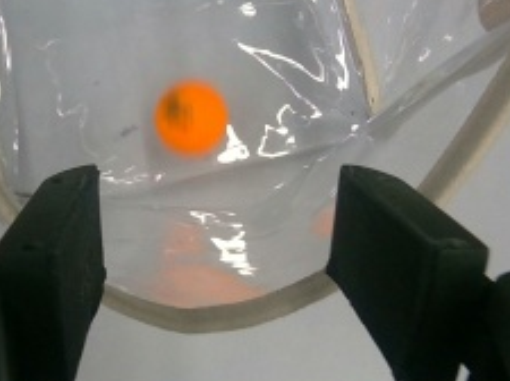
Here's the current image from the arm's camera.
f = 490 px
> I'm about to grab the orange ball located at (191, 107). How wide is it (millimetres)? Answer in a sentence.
The width across the orange ball located at (191, 107) works out to 46 millimetres.
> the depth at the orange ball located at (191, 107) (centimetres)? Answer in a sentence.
The camera sees the orange ball located at (191, 107) at a depth of 31.1 centimetres.
